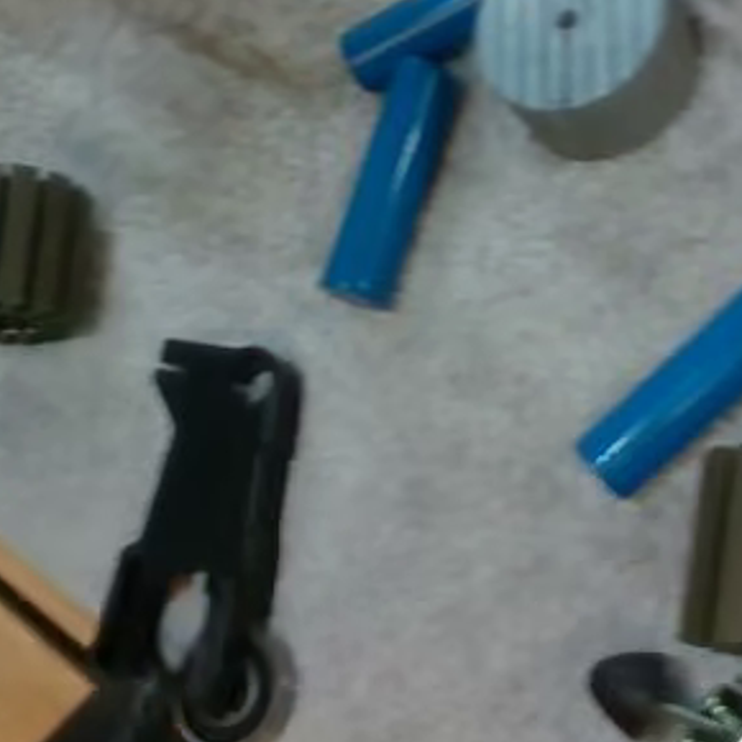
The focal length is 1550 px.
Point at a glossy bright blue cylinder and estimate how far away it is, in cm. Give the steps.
Location: (400, 167)
Edges: (354, 299), (434, 64)
Apparent span = sqrt((434 - 354)**2 + (299 - 64)**2) = 248 px
Actual span ~ 6.6 cm
Distance = focal length * actual span / apparent span = 1550 * 6.6 / 248 = 41.2 cm
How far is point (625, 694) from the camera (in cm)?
33.5
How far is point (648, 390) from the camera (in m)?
0.353
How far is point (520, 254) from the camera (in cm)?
39.3
